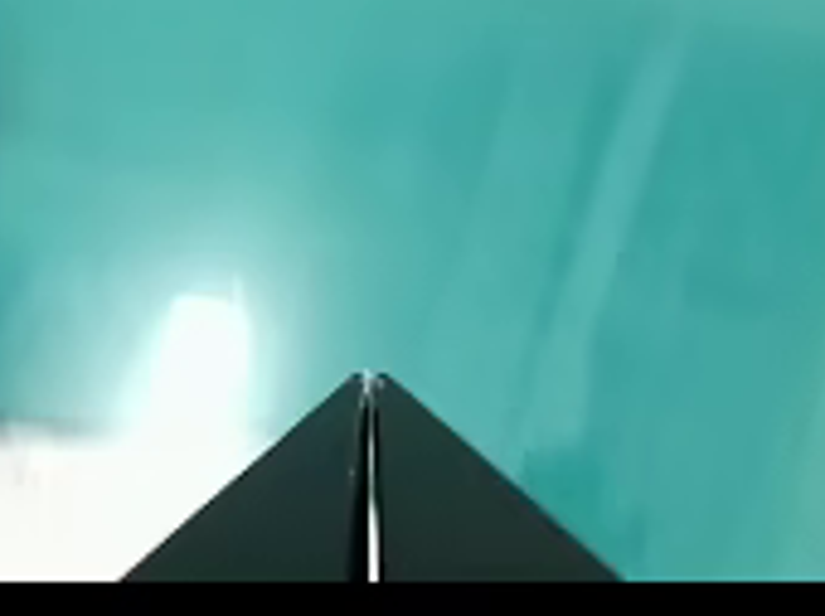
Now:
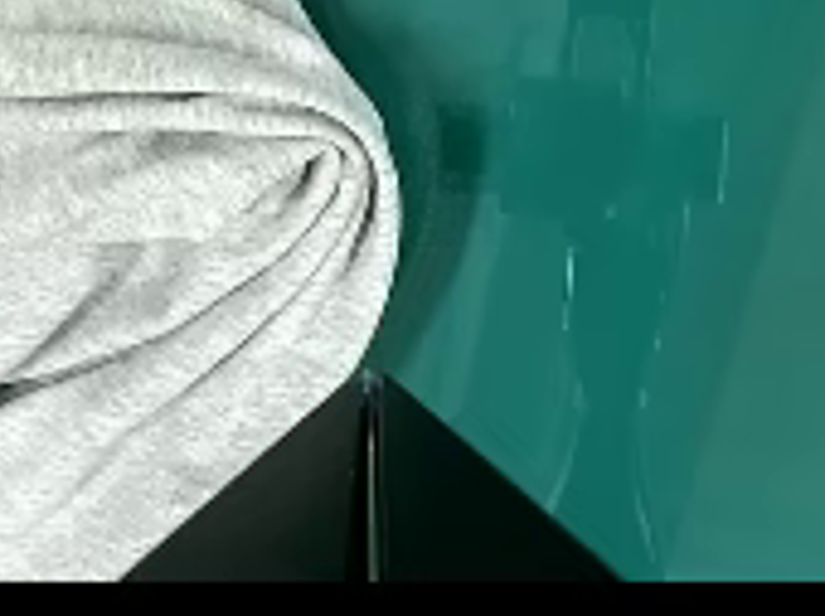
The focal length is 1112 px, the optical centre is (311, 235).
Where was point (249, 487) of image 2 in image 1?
on the gripper
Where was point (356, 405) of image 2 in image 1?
on the gripper
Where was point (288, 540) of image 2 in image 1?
on the gripper
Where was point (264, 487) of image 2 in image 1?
on the gripper
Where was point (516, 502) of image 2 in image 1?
on the gripper
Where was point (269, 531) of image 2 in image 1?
on the gripper
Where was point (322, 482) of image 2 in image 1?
on the gripper
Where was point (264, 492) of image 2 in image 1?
on the gripper
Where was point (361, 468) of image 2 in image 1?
on the gripper
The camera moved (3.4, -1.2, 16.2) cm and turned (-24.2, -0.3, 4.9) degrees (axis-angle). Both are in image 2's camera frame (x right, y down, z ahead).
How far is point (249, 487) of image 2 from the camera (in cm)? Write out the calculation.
In image 1: it moves with the camera, so can't triangulate
Estimated depth ≈ 12.6 cm
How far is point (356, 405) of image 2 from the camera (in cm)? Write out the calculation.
In image 1: it moves with the camera, so can't triangulate
Estimated depth ≈ 15.3 cm
